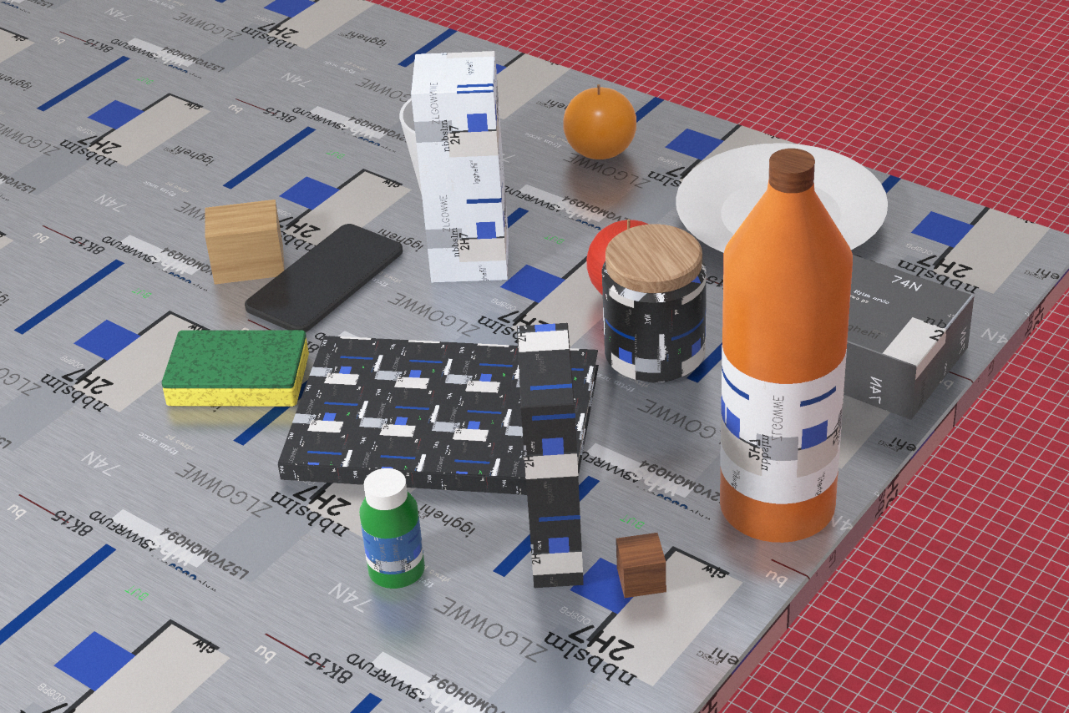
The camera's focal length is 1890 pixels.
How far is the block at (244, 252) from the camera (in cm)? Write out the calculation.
Real size ≈ 6.8 cm
Edges: (239, 204), (248, 279)
Size in the image = √((248 − 239)² + (279 − 204)²) = 76 px
Distance from the camera = focal length × real size / size in the image = 1890 × 6.8 / 76 = 169.1 cm
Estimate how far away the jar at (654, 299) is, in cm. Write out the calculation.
Real size ≈ 12.9 cm
Edges: (654, 224), (654, 381)
Size in the image = 381 − 224 = 157 px
Distance from the camera = focal length × real size / size in the image = 1890 × 12.9 / 157 = 155.3 cm
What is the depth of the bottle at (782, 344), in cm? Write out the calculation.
Real size ≈ 8.6 cm
Edges: (723, 344), (846, 346)
Size in the image = √((846 − 723)² + (346 − 344)²) = 123 px
Distance from the camera = focal length × real size / size in the image = 1890 × 8.6 / 123 = 132.1 cm
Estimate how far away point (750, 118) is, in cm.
350.5
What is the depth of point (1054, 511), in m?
2.674
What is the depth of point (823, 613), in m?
2.547
